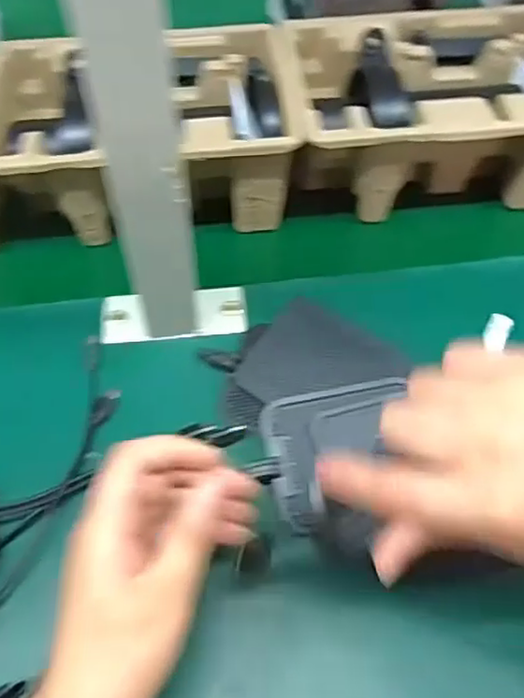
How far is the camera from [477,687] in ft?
1.439

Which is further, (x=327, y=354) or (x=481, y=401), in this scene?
(x=327, y=354)

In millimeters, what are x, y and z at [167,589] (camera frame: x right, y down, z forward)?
(-41, 99, 286)

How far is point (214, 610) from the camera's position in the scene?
17.02 inches

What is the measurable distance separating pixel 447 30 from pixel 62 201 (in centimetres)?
34.3

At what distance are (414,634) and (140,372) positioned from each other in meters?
0.246

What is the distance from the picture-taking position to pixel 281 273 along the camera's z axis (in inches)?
21.86

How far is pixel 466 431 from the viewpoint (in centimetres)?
25.5

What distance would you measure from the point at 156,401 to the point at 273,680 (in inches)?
7.37

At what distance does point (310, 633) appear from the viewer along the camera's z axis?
446mm

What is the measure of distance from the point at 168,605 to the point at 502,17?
0.494m

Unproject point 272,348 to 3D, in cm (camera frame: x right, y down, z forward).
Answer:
(0.7, -0.2, 44.5)

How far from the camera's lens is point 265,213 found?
499mm

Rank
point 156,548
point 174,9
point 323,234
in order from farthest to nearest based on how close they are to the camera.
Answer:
1. point 174,9
2. point 323,234
3. point 156,548

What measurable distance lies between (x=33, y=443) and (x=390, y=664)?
0.962 feet

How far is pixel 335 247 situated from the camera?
21.12 inches

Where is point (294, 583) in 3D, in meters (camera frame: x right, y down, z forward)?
(0.020, 0.150, 0.447)

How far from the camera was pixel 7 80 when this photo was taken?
449 millimetres

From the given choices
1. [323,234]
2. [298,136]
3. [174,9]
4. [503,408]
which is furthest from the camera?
[174,9]

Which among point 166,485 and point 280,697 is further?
point 280,697

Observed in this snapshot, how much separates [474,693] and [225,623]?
160 mm

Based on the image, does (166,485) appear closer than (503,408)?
No

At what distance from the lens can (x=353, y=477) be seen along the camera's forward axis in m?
0.281
